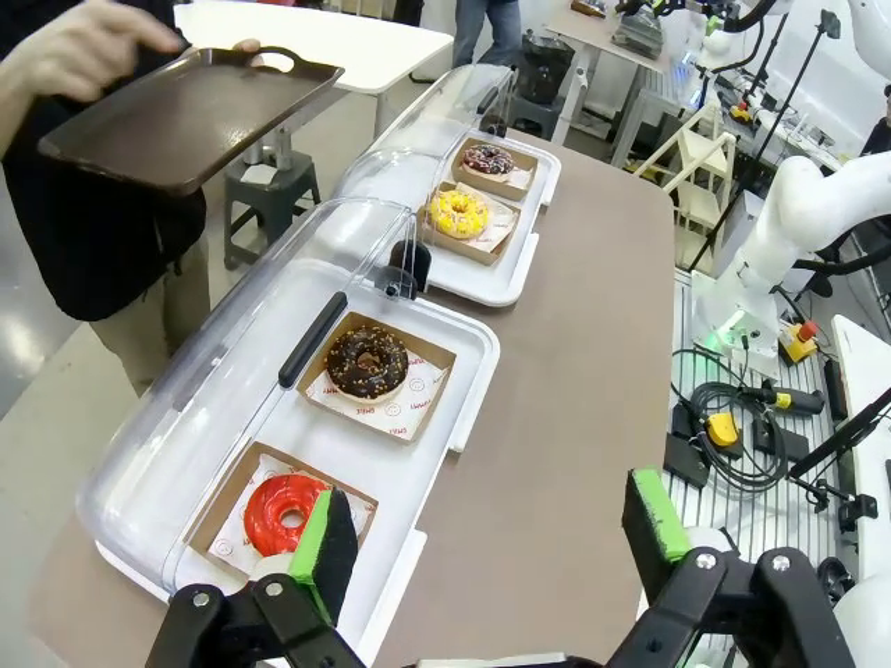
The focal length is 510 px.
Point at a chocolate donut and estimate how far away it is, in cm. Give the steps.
Location: (487, 159)
Endpoints: (462, 160), (513, 160)
Span in the image = 513 - 462 = 51 px
Physical span ≈ 9.2 cm
Distance = focal length * physical span / span in the image = 510 * 9.2 / 51 = 92.0 cm
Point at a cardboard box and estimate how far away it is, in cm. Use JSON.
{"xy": [526, 163], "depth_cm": 92.2}
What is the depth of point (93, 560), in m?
0.389
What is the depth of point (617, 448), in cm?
58.9
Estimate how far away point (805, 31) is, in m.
1.577
